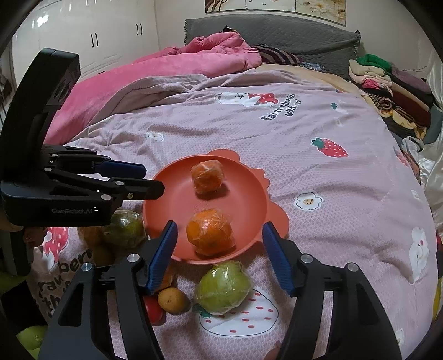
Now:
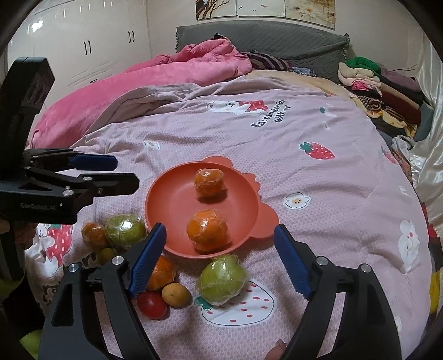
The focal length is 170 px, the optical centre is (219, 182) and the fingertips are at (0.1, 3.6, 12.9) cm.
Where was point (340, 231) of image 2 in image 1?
[353, 236]
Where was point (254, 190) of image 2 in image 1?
[262, 188]
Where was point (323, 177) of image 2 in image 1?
[337, 176]
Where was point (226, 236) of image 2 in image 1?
[230, 240]
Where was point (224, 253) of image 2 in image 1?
[226, 259]
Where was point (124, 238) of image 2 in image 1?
[118, 236]
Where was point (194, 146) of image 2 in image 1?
[199, 138]
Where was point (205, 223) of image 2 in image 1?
[206, 225]
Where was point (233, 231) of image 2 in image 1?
[237, 234]
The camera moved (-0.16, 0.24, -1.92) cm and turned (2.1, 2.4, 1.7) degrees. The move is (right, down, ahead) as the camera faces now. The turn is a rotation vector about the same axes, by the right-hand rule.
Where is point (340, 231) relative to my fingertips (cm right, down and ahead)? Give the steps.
Match in image 1: (353, 236)
Lens distortion: too large to triangulate
Depth by eye ≈ 16.0 cm
Right of the camera ≈ 14.5 cm
Down from the camera ≈ 5.9 cm
From the fingertips = (right, down, depth) − fingertips = (14.5, 5.9, 16.0) − (0.1, 3.6, 12.9) = (14.4, 2.3, 3.1) cm
Between the fingers? no
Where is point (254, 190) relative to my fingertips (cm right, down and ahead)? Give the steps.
Match in image 1: (262, 188)
Lens distortion: small
With the camera's turn undone = (262, 188) rotated by (-2.1, -2.4, -1.7) degrees = (255, 193)
Shift in y = 193 − 190 = 3 px, too small to triangulate
Depth by eye ≈ 20.6 cm
Right of the camera = (x − centre x) × depth ÷ focal length = (254 − 219) × 20.6 ÷ 170 = 4.2 cm
Down from the camera = (y − centre y) × depth ÷ focal length = (190 − 182) × 20.6 ÷ 170 = 1.0 cm
From the fingertips = (right, down, depth) − fingertips = (4.2, 1.0, 20.6) − (0.1, 3.6, 12.9) = (4.1, -2.6, 7.7) cm
Between the fingers? no
